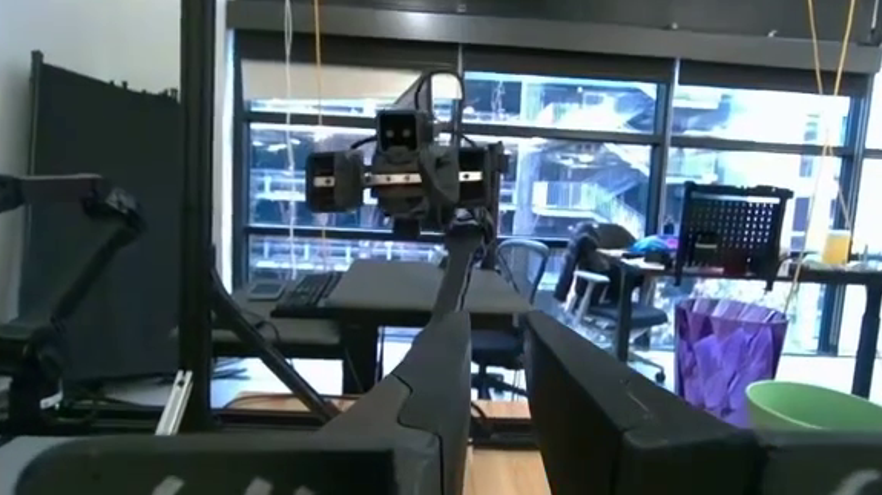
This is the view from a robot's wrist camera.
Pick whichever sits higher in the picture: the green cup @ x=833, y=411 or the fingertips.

The fingertips.

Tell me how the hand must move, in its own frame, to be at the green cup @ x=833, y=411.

Right: 9.7 inches, then down: 6.6 inches, then forward: 7.1 inches.

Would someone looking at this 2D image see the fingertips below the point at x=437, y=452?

No.

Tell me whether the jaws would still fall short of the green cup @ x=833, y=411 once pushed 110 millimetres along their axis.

Yes.

